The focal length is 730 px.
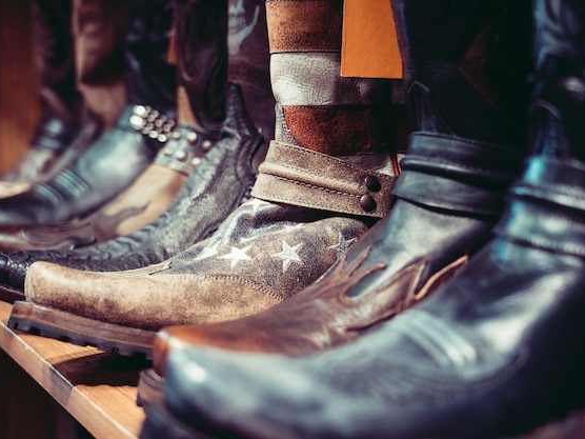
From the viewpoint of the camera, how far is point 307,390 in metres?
0.40

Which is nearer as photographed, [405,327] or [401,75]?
[405,327]

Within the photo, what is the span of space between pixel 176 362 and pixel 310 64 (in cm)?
44

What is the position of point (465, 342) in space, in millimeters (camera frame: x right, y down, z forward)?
(100, 71, 422)

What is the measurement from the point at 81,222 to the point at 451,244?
0.88m

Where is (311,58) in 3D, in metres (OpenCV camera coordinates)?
(0.02, -0.17, 0.78)

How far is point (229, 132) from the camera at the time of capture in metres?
0.98

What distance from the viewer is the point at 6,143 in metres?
2.51

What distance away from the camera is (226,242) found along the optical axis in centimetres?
79

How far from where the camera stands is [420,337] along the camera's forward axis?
1.42ft

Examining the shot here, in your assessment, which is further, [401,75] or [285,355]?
[401,75]

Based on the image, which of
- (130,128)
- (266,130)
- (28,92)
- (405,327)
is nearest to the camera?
(405,327)

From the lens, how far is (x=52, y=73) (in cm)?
208

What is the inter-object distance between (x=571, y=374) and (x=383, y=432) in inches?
4.6

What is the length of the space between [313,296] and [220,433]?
0.18 meters

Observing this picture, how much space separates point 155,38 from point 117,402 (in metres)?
0.96

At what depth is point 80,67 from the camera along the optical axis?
169 cm

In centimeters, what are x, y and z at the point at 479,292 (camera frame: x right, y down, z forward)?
(11, 4, 45)

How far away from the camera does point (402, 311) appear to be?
52cm

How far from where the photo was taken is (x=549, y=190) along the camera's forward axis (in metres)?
0.44

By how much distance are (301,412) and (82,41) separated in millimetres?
1431

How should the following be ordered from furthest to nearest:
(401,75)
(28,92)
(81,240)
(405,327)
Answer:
(28,92) → (81,240) → (401,75) → (405,327)

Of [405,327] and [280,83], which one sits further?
[280,83]
